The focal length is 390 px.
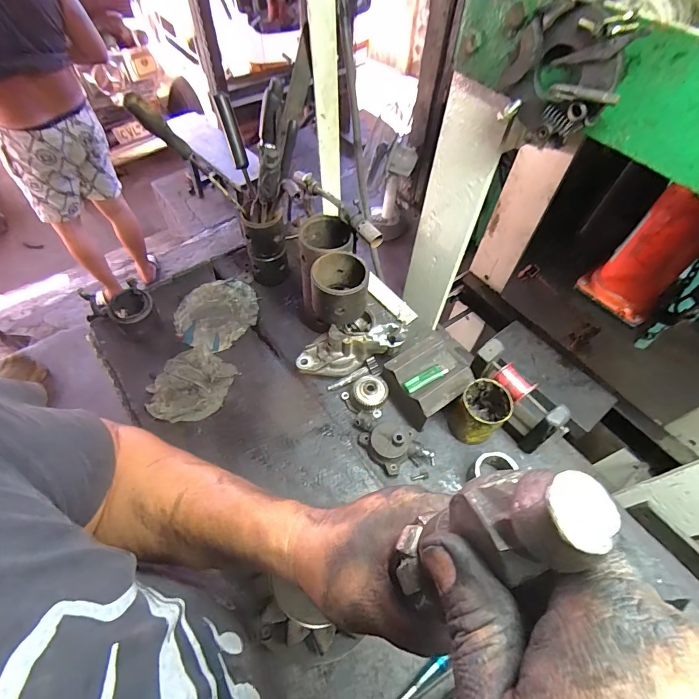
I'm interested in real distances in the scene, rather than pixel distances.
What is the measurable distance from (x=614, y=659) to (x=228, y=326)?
2.639 feet

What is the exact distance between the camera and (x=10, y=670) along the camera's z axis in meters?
0.162

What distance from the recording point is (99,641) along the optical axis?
0.196m

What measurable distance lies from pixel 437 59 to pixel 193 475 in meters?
2.107

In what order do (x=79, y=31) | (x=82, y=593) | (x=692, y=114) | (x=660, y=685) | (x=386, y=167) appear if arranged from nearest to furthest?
(x=660, y=685), (x=82, y=593), (x=692, y=114), (x=79, y=31), (x=386, y=167)

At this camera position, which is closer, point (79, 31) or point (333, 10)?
point (333, 10)

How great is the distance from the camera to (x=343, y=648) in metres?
0.335

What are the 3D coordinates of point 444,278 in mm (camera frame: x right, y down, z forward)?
(225, -169, 916)

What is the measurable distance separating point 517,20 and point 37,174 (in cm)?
176.4

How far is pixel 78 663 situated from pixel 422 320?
3.057ft

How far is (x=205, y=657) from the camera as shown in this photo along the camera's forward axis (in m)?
0.269

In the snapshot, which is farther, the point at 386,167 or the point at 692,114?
the point at 386,167

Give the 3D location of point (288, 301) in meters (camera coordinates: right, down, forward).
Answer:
(-0.135, -0.106, 0.857)

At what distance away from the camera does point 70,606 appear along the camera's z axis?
7.57 inches

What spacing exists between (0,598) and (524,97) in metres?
0.703

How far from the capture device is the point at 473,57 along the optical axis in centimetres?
56.6

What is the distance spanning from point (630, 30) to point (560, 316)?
1786mm

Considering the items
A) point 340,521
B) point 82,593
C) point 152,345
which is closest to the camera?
point 82,593

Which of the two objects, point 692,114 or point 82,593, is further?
point 692,114

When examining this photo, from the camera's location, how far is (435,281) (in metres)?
0.949

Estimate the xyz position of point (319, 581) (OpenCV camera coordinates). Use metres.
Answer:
(-0.018, 0.143, 0.239)

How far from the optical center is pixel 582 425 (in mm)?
889

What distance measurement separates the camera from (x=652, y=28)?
39.4 centimetres
